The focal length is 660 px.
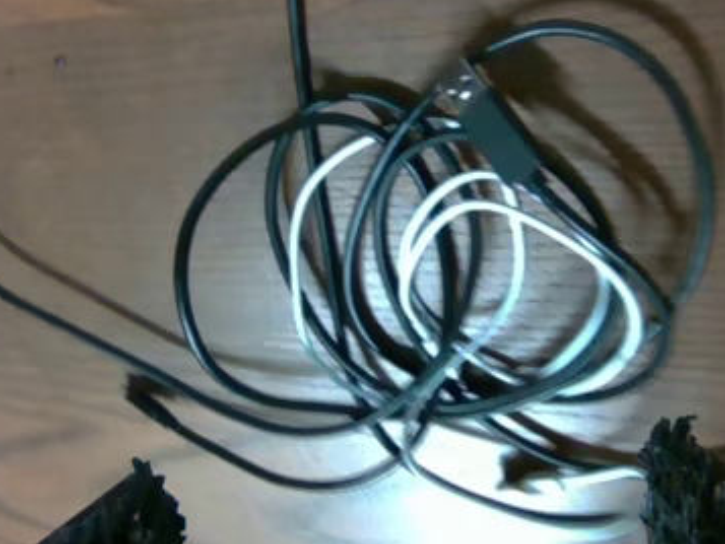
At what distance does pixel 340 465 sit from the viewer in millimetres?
288

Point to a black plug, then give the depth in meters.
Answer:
(484,104), 0.192 meters

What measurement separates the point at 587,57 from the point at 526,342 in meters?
0.102

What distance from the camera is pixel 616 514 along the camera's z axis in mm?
261

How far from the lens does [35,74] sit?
0.257 meters

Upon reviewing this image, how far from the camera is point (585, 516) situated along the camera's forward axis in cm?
26.5

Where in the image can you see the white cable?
(626, 297)

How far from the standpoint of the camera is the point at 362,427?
0.878ft

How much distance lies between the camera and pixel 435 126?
0.218m

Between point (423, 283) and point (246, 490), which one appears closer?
point (423, 283)

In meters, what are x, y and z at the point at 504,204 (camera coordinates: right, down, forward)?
(0.048, -0.023, 0.219)

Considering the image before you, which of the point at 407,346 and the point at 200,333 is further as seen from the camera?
the point at 200,333

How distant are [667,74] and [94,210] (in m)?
0.219

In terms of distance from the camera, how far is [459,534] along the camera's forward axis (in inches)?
11.21

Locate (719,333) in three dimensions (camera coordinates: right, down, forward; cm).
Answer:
(12.5, 2.2, 22.4)

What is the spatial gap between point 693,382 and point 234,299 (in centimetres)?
17.8

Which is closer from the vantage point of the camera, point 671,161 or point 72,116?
point 671,161

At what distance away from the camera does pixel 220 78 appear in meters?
0.238

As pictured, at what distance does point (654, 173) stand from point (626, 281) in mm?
37
